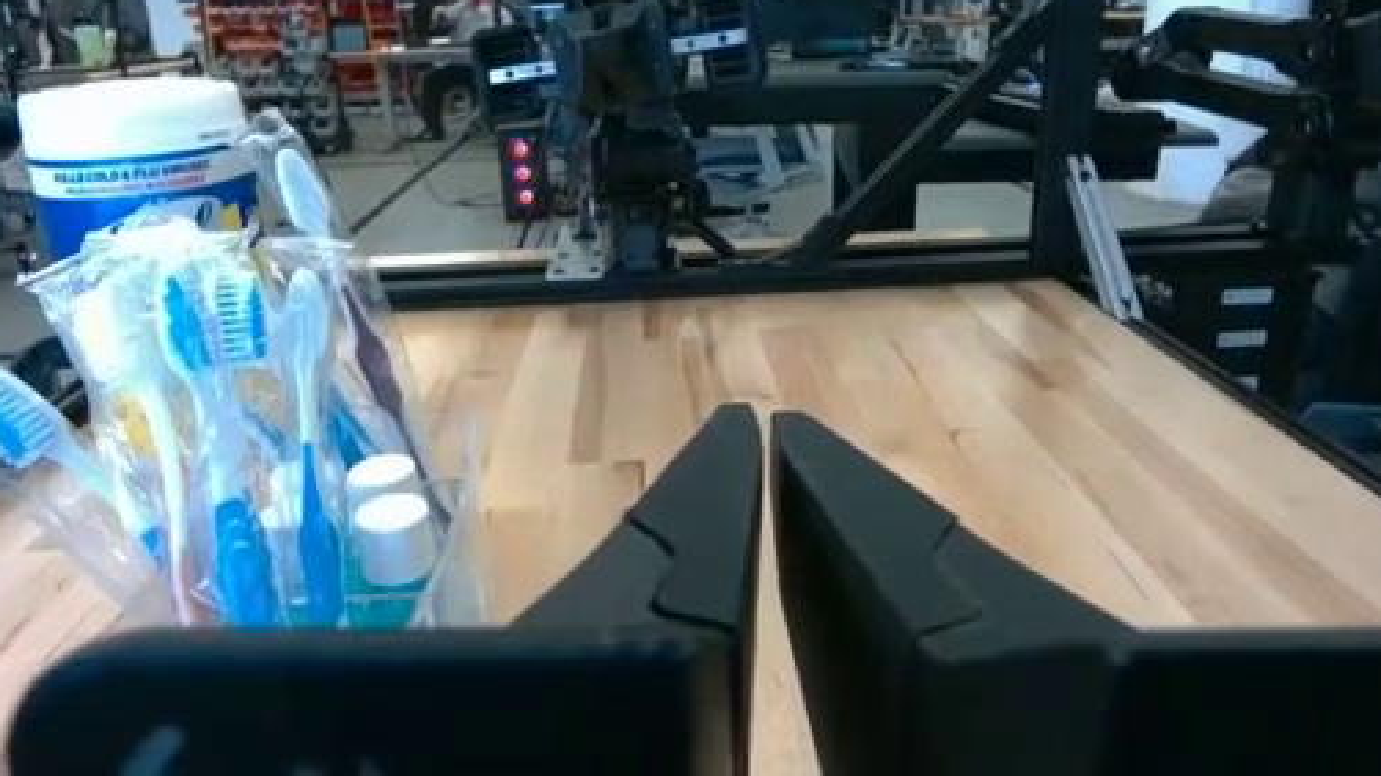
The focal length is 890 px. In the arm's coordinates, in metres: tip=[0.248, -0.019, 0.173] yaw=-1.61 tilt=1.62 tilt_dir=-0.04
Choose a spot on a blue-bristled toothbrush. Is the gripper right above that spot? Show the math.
Blue-bristled toothbrush: at (213, 339)
Spot straight below the gripper: below the image
Gap right in the image ≈ -0.138 m
Gap up in the image ≈ 0.127 m
Image right, in the arm's axes = (cos(yaw), sin(yaw)) = (cos(-1.61), sin(-1.61)) = (-0.039, -0.999)
Image up, in the arm's axes = (-sin(yaw), cos(yaw)) = (0.999, -0.039)
Move = gap right × image right + gap up × image up = -0.138 × (-0.039, -0.999) + 0.127 × (0.999, -0.039) = (0.132, 0.133) m
Target = tip + move = (0.248, -0.019) + (0.132, 0.133) = (0.380, 0.114) m
Distance to move = √(0.132² + 0.133²) = 0.187 m
Lined up (within 0.02 m)? 0.187 ≥ 0.02, so no
